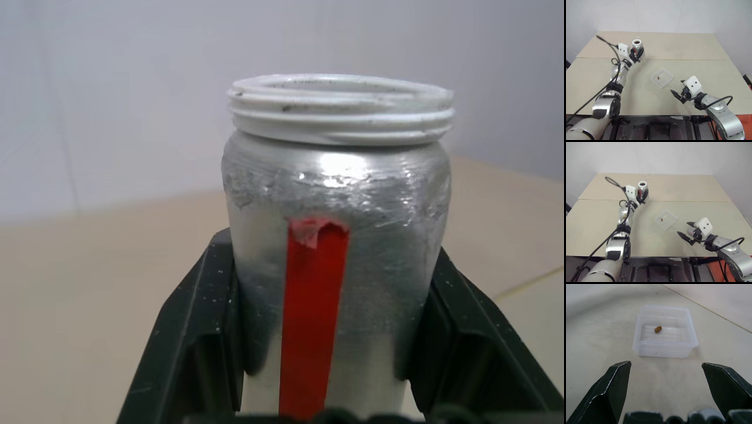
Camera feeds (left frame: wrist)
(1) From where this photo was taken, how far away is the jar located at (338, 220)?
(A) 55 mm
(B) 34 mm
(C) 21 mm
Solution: A
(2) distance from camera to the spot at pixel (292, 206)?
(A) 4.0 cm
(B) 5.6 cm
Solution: B
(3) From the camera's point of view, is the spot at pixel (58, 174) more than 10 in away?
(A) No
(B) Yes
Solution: B
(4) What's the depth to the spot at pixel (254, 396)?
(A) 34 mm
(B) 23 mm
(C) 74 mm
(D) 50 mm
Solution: C
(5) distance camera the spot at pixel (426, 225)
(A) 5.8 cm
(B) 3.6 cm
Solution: A
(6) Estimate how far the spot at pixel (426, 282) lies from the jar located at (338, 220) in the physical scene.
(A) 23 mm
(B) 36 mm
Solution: A
